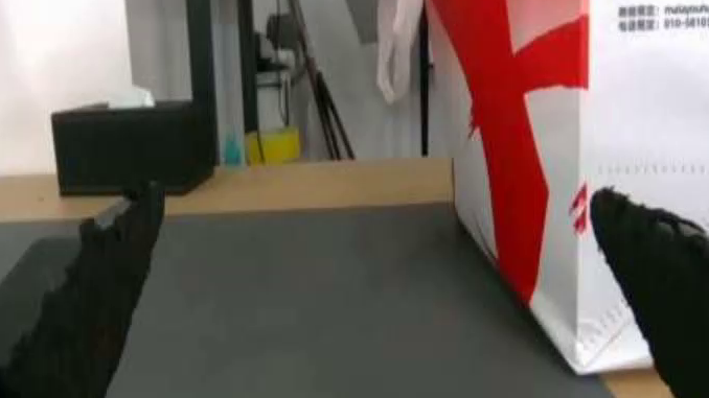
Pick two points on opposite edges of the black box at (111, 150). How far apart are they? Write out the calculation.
Actual size ≈ 22.6 cm
Edge pixels: (55, 152), (215, 147)
Size in pixels = √((215 - 55)² + (152 - 147)²) = 160 px
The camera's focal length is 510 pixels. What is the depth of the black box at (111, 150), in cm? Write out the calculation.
Depth = focal length × actual size / size in pixels = 510 × 22.6 / 160 = 72.0 cm
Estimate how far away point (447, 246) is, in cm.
50.8
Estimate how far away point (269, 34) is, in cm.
245.2
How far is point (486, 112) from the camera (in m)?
0.345
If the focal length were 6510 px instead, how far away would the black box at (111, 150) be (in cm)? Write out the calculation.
Depth = focal length × actual size / size in pixels = 6510 × 22.6 / 160 = 919.5 cm
